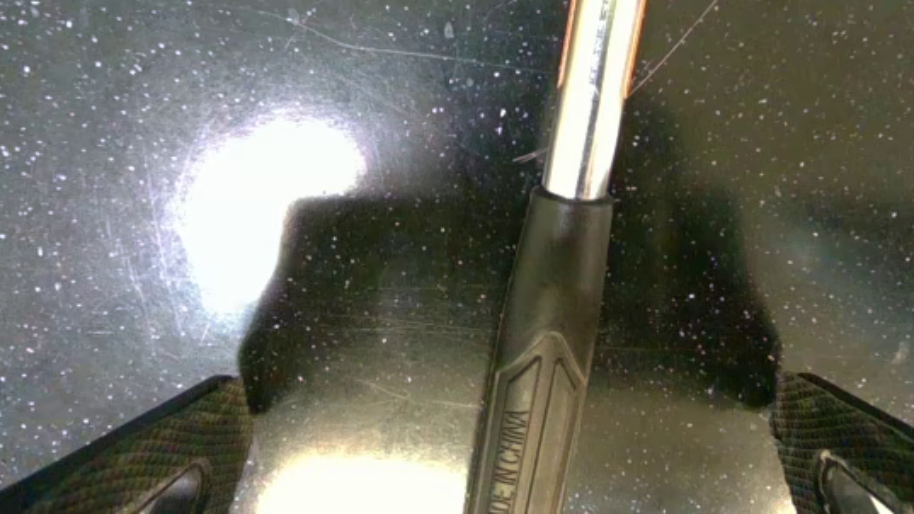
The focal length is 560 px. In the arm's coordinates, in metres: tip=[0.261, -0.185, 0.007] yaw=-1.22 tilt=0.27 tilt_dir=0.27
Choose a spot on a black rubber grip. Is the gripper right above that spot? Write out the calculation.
Black rubber grip: at (559, 293)
Where the gripper would land: (513, 384)
Gap right in the image ≈ 0.007 m
Gap up in the image ≈ 0.021 m
Image right, in the arm's axes = (cos(yaw), sin(yaw)) = (cos(-1.22), sin(-1.22)) = (0.344, -0.939)
Image up, in the arm's axes = (-sin(yaw), cos(yaw)) = (0.939, 0.344)
Move = gap right × image right + gap up × image up = 0.007 × (0.344, -0.939) + 0.021 × (0.939, 0.344) = (0.022, 0.001) m
Goal = tip + move = (0.261, -0.185) + (0.022, 0.001) = (0.283, -0.184) m
Length of the move = √(0.022² + 0.001²) = 0.022 m
Lined up (within 0.02 m)? 0.022 ≥ 0.02, so no
